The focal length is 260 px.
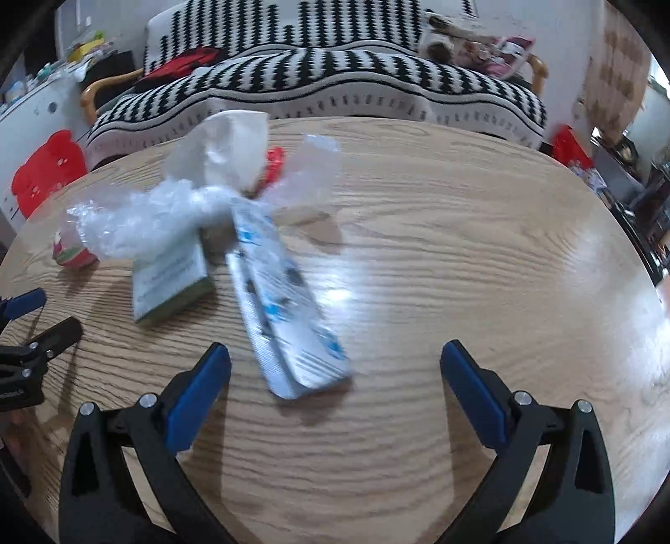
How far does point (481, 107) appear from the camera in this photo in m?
0.535

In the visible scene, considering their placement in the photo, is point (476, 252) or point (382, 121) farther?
point (382, 121)

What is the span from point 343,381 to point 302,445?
0.035m

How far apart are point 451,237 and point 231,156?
6.15 inches

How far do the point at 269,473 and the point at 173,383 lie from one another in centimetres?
5.6

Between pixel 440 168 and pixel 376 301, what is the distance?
0.529 ft

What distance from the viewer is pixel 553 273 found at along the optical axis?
0.144m

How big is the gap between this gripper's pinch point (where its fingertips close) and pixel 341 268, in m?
0.044

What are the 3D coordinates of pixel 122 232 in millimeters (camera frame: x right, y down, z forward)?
(-112, -22, 98)

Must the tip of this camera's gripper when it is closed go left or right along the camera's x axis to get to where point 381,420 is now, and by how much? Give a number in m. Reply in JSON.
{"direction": "right", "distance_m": 0.019}

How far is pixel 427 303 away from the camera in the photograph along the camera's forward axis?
5.23 inches

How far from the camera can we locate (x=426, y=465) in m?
0.084

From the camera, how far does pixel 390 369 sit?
11.3cm

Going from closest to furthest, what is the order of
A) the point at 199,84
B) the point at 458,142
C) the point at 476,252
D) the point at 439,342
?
the point at 439,342 → the point at 476,252 → the point at 458,142 → the point at 199,84

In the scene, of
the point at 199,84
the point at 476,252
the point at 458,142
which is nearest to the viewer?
the point at 476,252

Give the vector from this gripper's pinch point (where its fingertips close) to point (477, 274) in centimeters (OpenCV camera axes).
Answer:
(8.7, -3.6, 1.5)

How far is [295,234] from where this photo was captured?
16.2cm

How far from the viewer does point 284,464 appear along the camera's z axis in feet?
0.284

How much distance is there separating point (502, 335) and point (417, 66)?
719 millimetres

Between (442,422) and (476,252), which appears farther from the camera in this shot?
(476,252)

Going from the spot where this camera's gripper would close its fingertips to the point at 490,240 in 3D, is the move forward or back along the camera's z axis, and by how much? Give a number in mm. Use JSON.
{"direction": "forward", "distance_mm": 32}

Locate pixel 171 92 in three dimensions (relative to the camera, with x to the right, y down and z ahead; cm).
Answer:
(-48.5, -53.9, 49.7)

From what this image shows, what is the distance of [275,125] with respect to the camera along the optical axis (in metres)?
0.272

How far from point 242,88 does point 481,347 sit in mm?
732

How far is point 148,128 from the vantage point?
53.1 cm

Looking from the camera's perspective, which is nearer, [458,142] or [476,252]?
[476,252]

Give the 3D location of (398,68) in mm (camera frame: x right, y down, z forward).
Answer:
(164, -536, 497)
